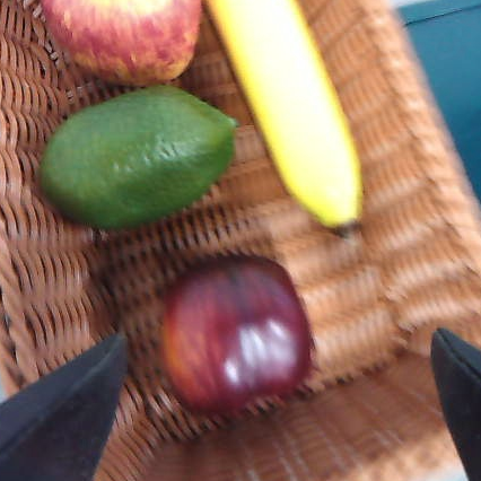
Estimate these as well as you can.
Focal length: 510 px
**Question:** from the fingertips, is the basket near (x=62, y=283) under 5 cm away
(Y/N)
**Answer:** N

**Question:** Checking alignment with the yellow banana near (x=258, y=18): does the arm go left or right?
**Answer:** Left

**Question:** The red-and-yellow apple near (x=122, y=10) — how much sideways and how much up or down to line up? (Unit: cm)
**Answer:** Left: 6.4 cm; up: 7.8 cm

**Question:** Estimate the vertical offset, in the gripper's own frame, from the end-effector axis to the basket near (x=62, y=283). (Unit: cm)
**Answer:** Down: 2.8 cm

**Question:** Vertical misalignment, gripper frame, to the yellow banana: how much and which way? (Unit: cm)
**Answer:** Up: 7.6 cm

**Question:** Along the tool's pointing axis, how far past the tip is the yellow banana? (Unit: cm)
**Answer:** 14.3 cm

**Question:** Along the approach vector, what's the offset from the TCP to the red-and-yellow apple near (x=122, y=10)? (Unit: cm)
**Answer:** 11.8 cm

